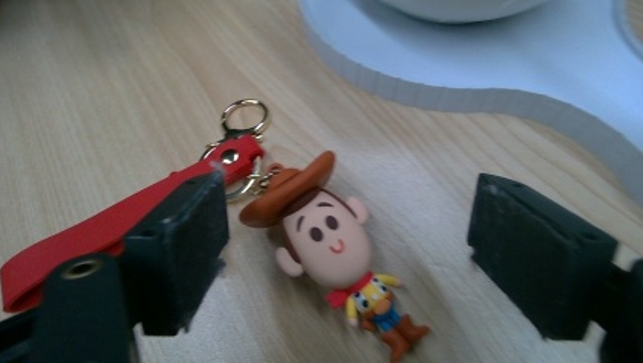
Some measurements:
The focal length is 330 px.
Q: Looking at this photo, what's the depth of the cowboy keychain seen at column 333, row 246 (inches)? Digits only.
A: 4
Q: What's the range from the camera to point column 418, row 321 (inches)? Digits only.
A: 4
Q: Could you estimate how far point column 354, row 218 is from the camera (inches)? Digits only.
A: 4
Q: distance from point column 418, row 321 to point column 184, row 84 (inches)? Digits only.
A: 6
